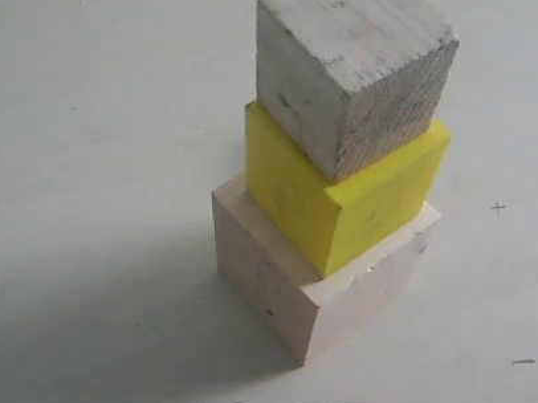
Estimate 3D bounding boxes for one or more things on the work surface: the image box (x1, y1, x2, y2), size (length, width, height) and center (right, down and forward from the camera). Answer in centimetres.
- light pink wooden block: [212, 175, 440, 365], [10.3, 5.9, 8.0], [2.0, 4.5, 32.8] cm

